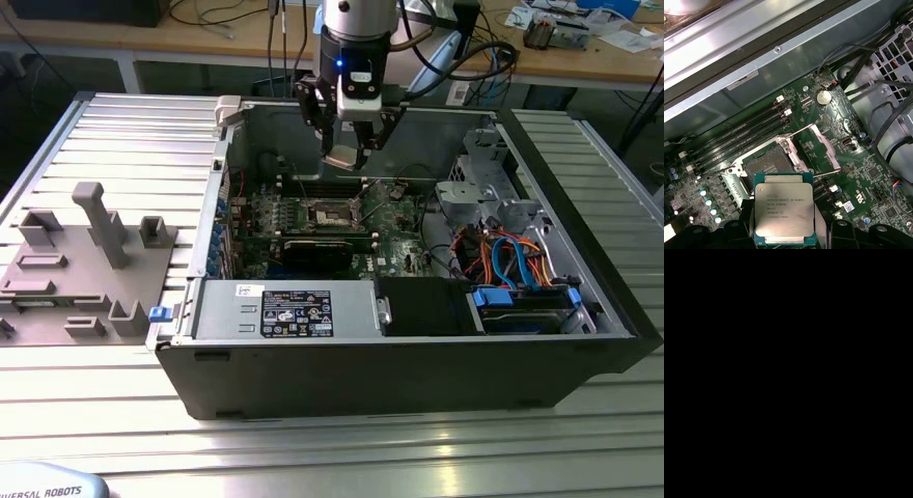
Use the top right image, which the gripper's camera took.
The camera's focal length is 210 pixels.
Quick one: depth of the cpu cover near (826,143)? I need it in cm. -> Depth: 22.9 cm.
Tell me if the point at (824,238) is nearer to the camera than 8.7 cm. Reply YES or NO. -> NO.
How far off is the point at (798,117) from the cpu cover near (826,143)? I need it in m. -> I'd say 0.071 m.
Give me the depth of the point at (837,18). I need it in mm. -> Close to 141 mm.
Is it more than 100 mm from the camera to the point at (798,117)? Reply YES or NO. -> YES.
